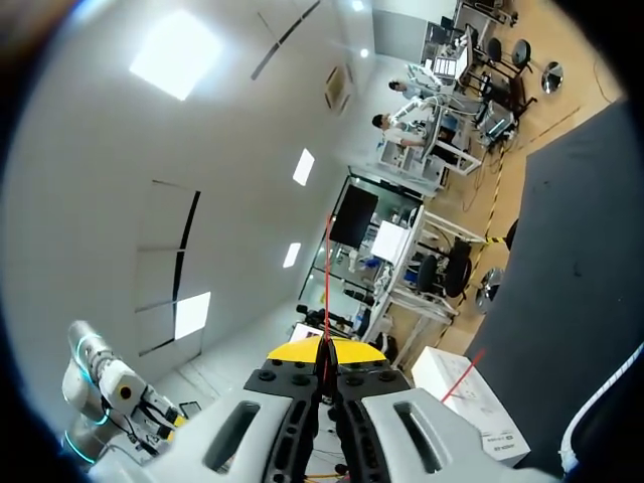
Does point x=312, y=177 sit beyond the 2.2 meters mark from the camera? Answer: Yep.
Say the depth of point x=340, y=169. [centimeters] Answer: The depth is 549.5 centimeters.
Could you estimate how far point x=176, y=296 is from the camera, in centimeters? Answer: About 184.4 centimeters from the camera.
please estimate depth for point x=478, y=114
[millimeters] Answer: Approximately 1550 millimeters.
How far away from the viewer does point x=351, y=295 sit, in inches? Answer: Around 208.4 inches.
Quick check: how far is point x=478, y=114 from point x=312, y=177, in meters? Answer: About 3.258 meters apart.
